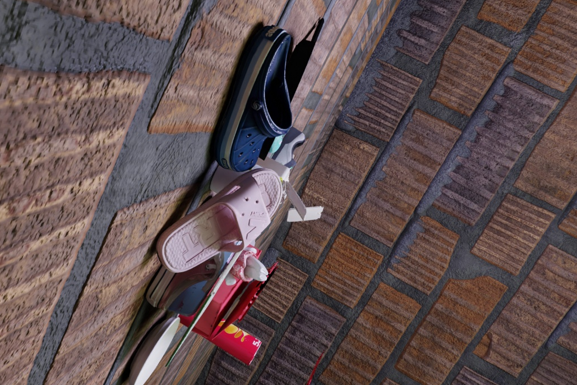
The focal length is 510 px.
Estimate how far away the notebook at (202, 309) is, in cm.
97.0
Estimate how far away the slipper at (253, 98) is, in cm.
76.5
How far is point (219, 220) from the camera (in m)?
0.77
